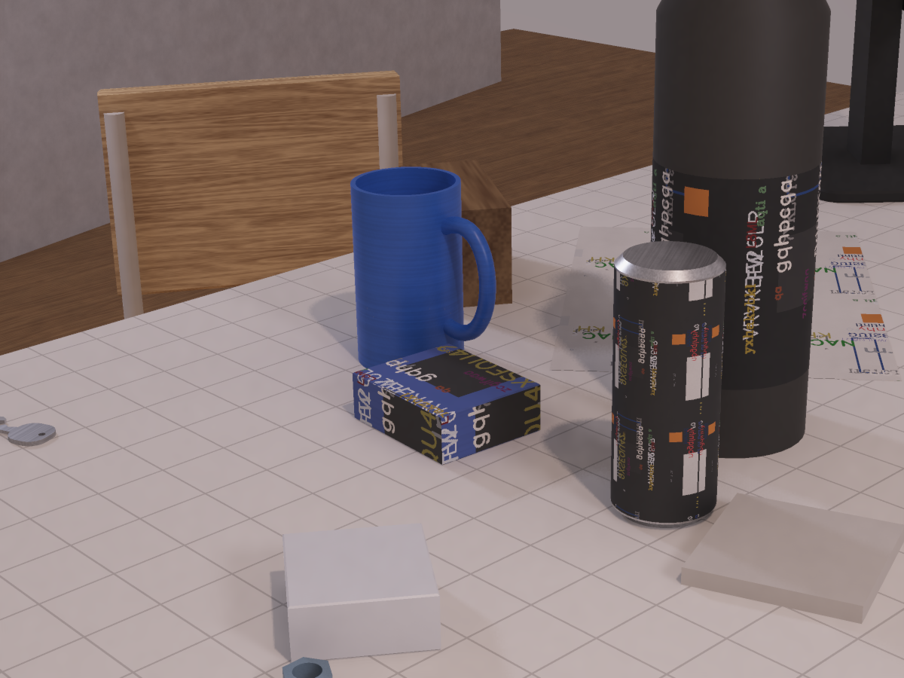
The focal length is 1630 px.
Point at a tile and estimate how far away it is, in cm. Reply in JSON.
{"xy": [795, 557], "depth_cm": 75.4}
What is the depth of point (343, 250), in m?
2.376
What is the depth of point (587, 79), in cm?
621.8
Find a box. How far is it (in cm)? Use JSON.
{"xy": [447, 402], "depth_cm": 88.1}
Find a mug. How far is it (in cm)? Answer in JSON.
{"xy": [413, 264], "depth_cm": 96.7}
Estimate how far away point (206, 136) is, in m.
2.276
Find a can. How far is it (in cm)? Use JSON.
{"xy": [667, 382], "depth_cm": 77.0}
